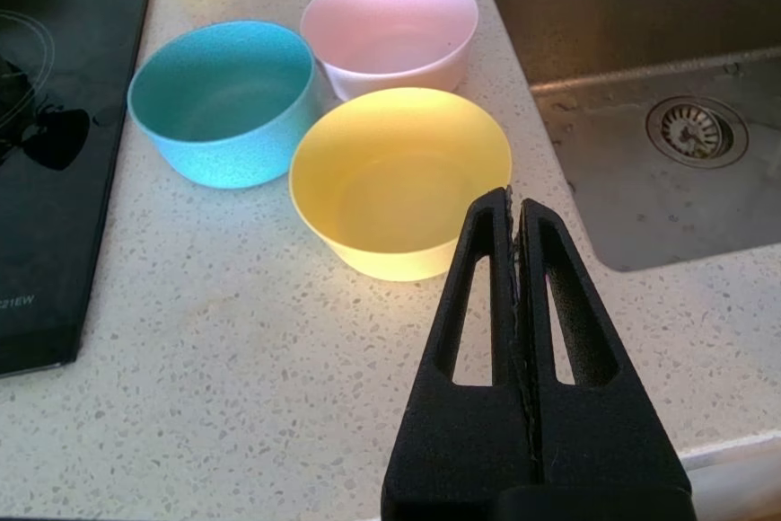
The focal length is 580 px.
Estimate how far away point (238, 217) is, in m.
0.36
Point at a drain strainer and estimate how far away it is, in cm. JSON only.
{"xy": [695, 127], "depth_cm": 66.7}
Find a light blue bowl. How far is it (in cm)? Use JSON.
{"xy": [223, 101], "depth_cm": 40.8}
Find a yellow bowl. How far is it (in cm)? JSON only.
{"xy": [399, 158], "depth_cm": 36.6}
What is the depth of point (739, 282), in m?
0.32
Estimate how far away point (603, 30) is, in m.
0.69
